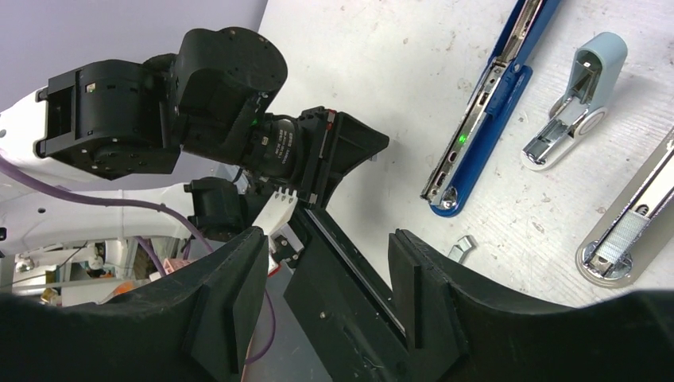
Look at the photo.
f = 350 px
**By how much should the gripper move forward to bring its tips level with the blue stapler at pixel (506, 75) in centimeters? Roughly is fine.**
~17 centimeters

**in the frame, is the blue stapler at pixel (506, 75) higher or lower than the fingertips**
Higher

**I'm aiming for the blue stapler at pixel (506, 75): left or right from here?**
Right

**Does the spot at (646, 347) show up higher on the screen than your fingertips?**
No

